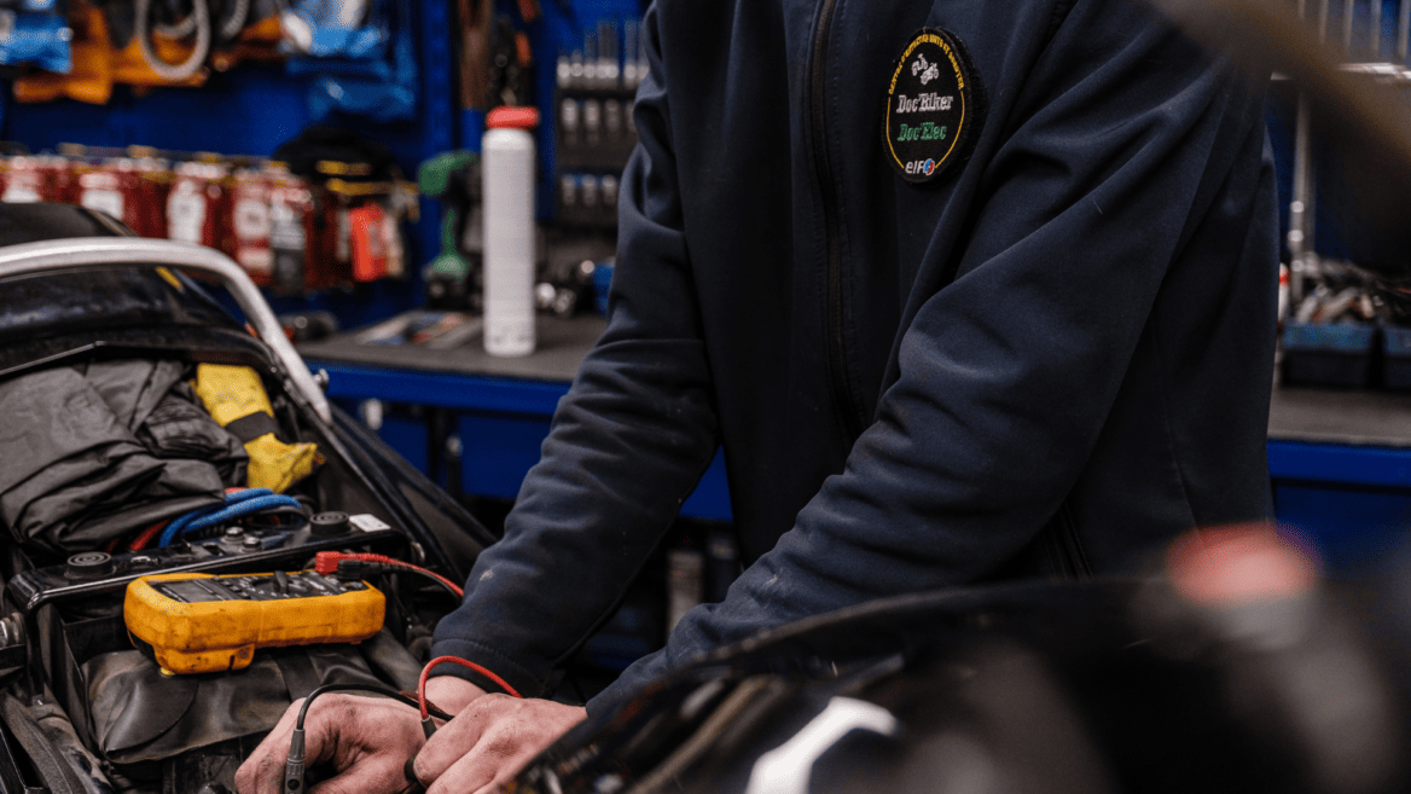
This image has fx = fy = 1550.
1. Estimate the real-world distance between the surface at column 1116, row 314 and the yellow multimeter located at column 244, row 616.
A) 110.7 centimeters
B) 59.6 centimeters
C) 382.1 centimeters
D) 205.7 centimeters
B
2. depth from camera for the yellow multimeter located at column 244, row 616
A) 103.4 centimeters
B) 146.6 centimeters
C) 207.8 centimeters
A
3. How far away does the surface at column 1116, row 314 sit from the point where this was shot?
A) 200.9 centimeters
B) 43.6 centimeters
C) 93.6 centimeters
C
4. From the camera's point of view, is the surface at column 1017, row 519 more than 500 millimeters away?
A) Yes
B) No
A
